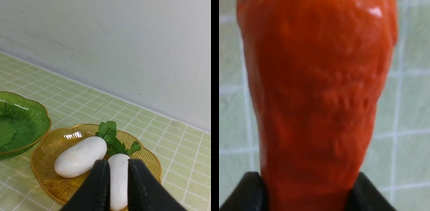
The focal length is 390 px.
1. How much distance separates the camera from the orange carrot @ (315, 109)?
About 8.7 cm from the camera.
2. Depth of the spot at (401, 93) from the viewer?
The camera is 25.0 cm from the spot at (401, 93).
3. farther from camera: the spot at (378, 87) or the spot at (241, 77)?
That's the spot at (241, 77).
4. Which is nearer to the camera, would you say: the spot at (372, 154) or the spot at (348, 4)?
It looks like the spot at (348, 4) is nearer.
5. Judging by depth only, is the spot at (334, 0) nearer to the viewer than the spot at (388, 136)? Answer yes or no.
yes
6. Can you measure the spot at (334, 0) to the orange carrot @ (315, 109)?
That's roughly 2.4 cm.
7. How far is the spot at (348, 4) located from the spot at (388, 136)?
The distance is about 19.1 cm.
